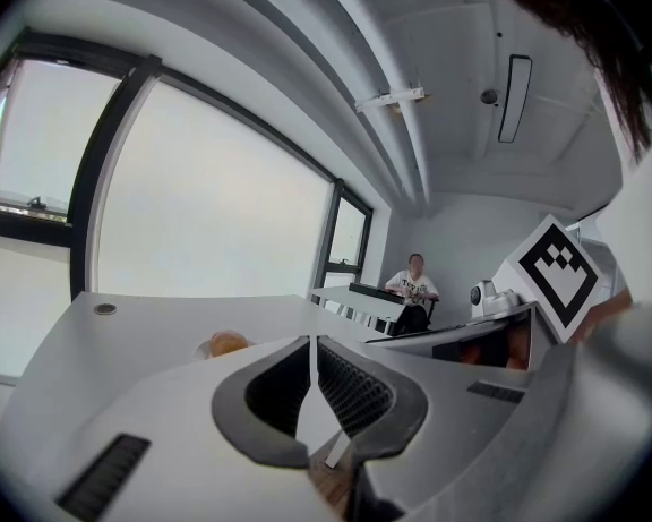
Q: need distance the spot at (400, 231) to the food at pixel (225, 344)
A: 2.74 meters.
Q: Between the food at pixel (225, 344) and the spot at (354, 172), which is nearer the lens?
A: The food at pixel (225, 344).
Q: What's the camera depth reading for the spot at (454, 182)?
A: 2.34 meters.
